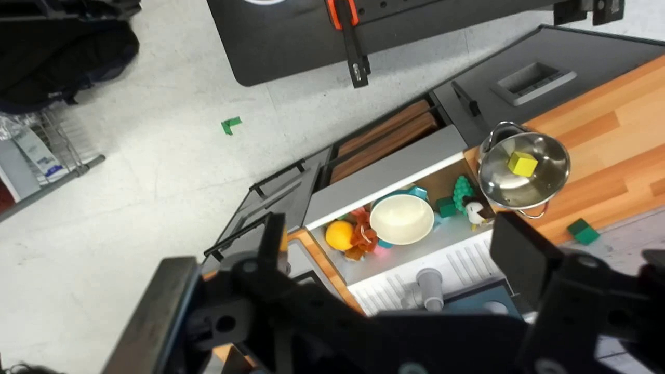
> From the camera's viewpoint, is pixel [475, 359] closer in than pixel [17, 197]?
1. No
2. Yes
2.
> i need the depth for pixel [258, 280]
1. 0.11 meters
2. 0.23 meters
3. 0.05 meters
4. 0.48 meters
1.
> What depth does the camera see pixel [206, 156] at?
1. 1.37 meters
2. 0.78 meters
1.
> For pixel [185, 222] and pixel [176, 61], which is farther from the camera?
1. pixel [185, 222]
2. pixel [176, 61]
1.
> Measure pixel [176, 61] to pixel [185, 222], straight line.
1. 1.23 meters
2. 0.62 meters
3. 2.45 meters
2.
